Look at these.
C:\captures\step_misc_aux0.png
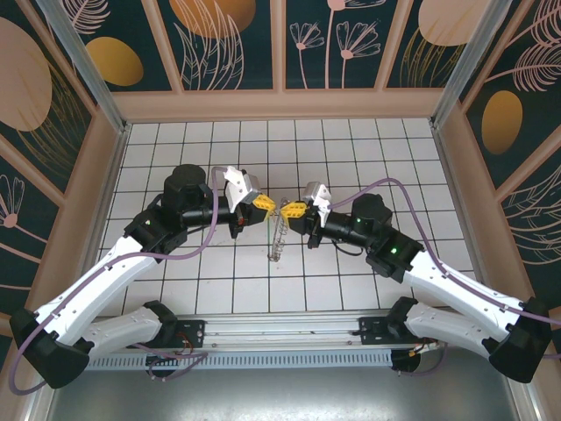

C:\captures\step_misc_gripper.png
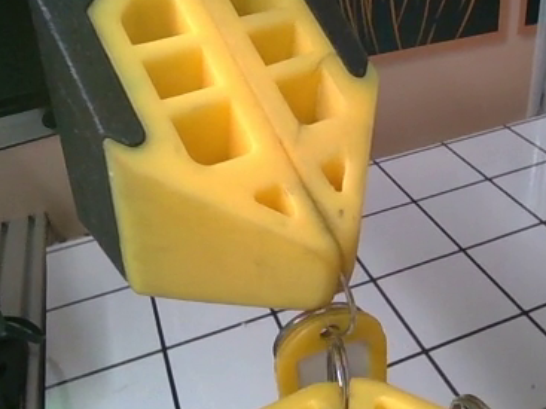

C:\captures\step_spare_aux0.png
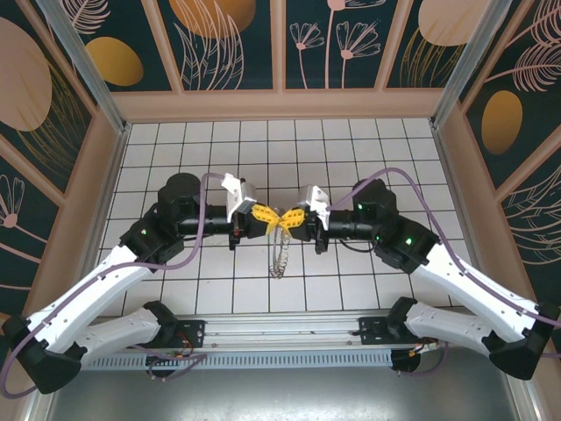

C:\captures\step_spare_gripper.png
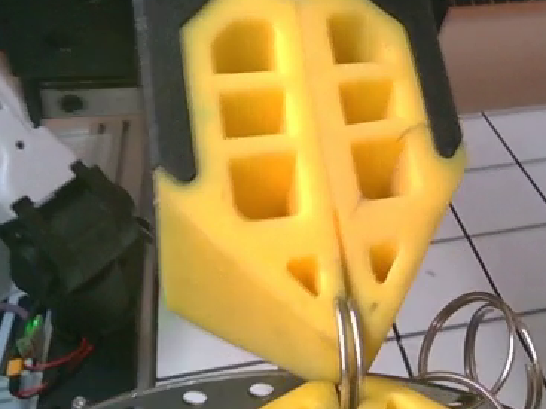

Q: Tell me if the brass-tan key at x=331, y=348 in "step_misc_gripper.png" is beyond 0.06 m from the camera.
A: yes
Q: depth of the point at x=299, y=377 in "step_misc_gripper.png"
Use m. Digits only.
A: 0.106
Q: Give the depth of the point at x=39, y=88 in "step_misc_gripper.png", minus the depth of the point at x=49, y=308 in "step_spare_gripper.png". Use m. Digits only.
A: -0.326
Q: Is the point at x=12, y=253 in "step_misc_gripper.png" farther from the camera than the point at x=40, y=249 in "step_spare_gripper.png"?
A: yes
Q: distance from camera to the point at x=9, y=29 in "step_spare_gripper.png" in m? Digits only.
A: 0.119
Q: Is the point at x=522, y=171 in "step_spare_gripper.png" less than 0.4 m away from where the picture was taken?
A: no
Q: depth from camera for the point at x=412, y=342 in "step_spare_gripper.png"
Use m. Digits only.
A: 0.479
